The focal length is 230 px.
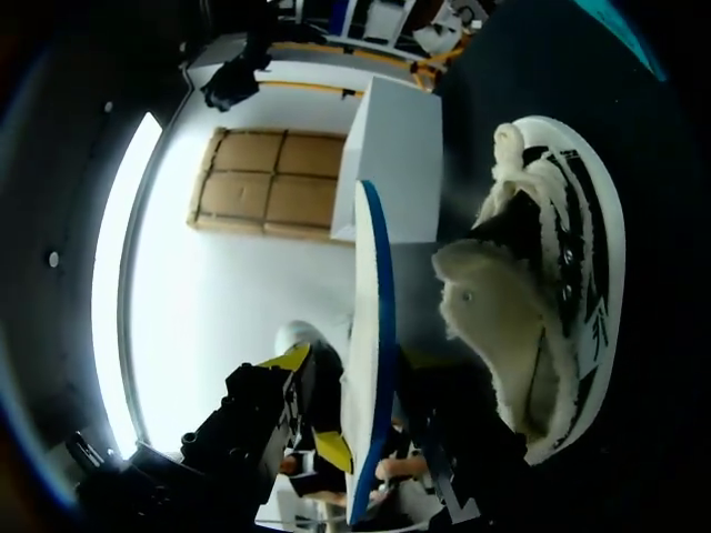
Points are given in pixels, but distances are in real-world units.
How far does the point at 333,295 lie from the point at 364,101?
4.223 ft

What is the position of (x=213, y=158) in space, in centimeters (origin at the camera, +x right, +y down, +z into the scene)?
(-104.0, -77.4, 137.4)

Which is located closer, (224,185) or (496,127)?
(496,127)

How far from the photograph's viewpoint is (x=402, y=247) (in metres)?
0.502

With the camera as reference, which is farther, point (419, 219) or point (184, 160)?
point (184, 160)

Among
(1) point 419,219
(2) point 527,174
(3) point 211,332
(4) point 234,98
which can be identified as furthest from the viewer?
(3) point 211,332

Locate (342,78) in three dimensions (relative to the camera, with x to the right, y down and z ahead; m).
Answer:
(-0.114, -1.618, 1.586)

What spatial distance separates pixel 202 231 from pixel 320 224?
0.868m

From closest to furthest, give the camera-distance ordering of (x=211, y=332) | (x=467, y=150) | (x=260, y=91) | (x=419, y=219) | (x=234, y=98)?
(x=467, y=150), (x=419, y=219), (x=234, y=98), (x=211, y=332), (x=260, y=91)

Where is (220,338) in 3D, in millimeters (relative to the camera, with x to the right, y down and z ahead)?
(-933, 514, 1376)

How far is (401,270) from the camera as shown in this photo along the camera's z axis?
1.614 feet

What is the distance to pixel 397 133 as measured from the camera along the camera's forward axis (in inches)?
13.34

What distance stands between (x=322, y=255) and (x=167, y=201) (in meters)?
1.342

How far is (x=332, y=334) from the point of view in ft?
5.063

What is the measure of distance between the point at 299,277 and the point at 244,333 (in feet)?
1.802

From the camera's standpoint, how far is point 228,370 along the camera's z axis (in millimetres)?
1361

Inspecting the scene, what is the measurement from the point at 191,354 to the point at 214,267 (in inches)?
26.85

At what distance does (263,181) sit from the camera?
56.34 inches

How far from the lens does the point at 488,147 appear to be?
0.238 m

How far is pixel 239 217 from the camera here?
1386 millimetres

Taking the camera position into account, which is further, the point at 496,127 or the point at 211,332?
the point at 211,332

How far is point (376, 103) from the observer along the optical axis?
32.8 cm

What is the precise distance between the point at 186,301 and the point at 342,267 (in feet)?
3.834
